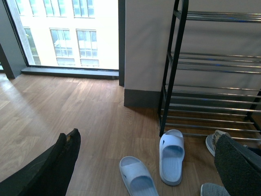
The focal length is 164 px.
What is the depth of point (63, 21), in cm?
130.3
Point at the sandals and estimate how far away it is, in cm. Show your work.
Position in the image: (136, 179)
Endpoints: (124, 183), (149, 173)
Apparent size = sqrt((149 - 124)**2 + (183 - 173)**2) = 27 px
True size ~ 9.5 cm
Distance = focal length * true size / apparent size = 164 * 9.5 / 27 = 57.7 cm
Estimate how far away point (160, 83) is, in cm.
85.5
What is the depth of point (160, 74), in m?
0.820
